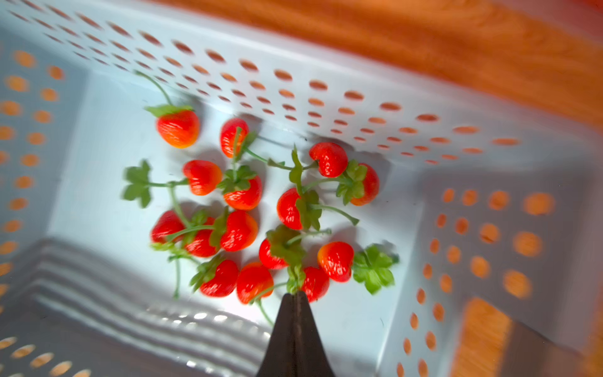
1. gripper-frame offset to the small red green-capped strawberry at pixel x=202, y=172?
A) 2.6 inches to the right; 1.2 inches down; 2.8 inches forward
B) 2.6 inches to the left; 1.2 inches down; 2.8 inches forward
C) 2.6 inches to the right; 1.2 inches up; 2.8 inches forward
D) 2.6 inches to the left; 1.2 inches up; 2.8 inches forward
D
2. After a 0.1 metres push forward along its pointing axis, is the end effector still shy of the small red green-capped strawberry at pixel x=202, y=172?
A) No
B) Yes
A
